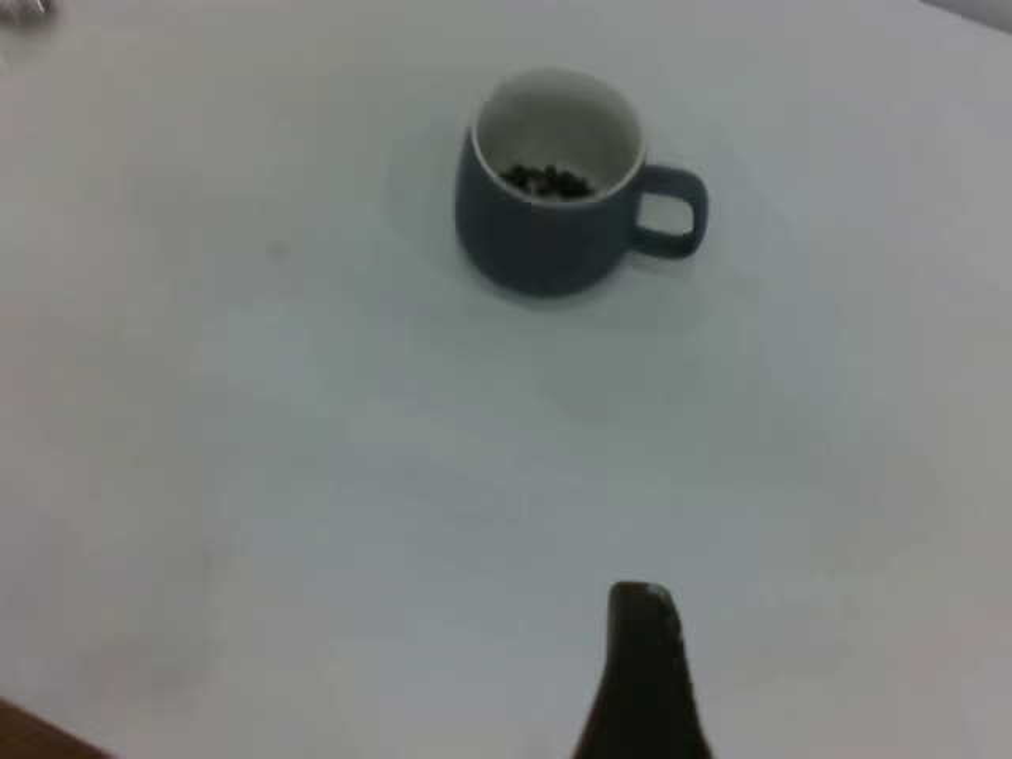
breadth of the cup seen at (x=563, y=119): 0.10 meters.
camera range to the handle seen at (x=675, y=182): 0.48 meters.
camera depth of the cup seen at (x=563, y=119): 0.47 meters.
